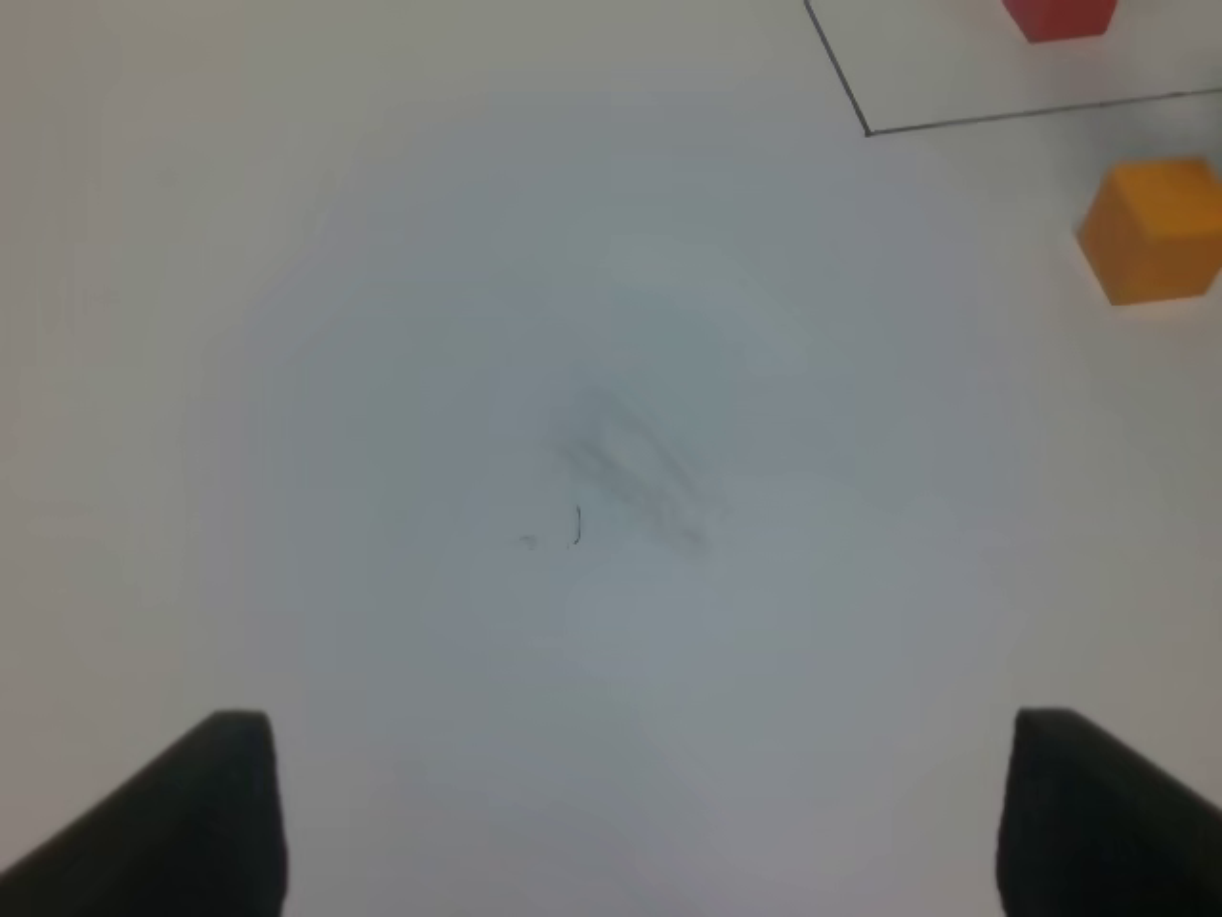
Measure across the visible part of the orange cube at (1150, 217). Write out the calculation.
True size: about 5.4 cm
Edges: (1147, 163), (1155, 300)
Size in pixels = sqrt((1155 - 1147)^2 + (300 - 163)^2) = 137 px
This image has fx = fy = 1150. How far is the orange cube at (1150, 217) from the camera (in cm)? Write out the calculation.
Distance = focal length * true size / size in pixels = 1150 * 5.4 / 137 = 45.3 cm
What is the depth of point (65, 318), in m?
0.46
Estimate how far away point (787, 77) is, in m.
0.55
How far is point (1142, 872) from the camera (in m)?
0.10
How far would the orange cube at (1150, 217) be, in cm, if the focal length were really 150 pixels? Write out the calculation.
Distance = focal length * true size / size in pixels = 150 * 5.4 / 137 = 5.9 cm
